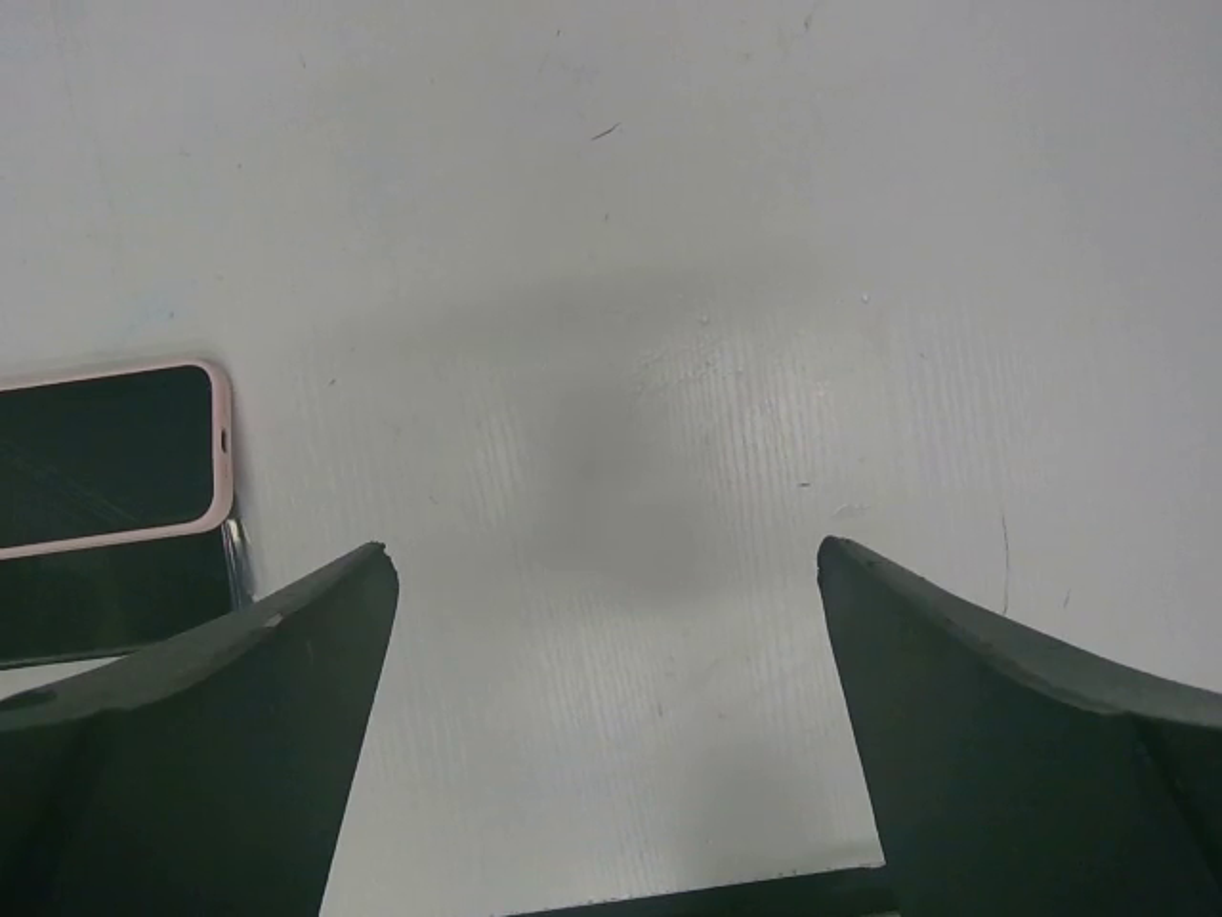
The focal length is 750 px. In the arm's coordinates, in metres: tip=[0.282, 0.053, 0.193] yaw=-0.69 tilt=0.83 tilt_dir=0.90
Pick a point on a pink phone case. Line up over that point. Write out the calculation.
Pink phone case: at (222, 396)
Spot straight below the gripper: (621, 485)
Error right in the image ≈ -0.175 m
Error up in the image ≈ 0.039 m
Image right, in the arm's axes = (cos(yaw), sin(yaw)) = (cos(-0.69), sin(-0.69)) = (0.771, -0.637)
Image up, in the arm's axes = (-sin(yaw), cos(yaw)) = (0.637, 0.771)
Move = error right × image right + error up × image up = -0.175 × (0.771, -0.637) + 0.039 × (0.637, 0.771) = (-0.110, 0.142) m
Goal = tip + move = (0.282, 0.053) + (-0.110, 0.142) = (0.172, 0.195) m
Length of the move = √((-0.110)² + 0.142²) = 0.180 m
Lined up before moving (within 0.02 m)? 0.180 ≥ 0.02, so no
